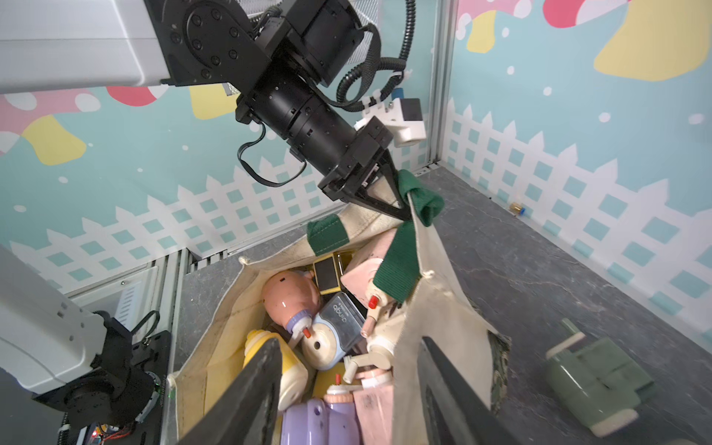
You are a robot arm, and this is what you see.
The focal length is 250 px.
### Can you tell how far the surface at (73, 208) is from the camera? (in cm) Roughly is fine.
The surface at (73, 208) sits about 48 centimeters away.

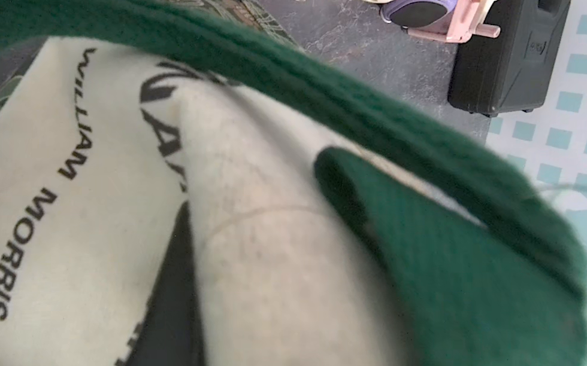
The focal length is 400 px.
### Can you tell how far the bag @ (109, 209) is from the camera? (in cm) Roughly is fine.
The bag @ (109, 209) sits about 11 centimeters away.

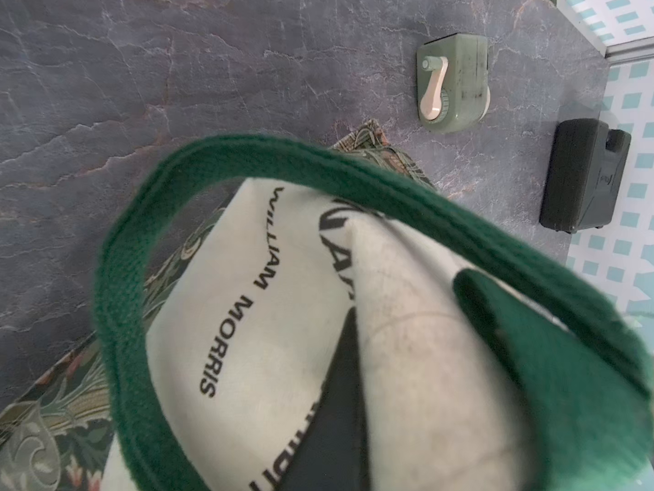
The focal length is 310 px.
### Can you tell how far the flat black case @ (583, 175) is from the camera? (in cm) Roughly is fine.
The flat black case @ (583, 175) sits about 55 centimeters away.

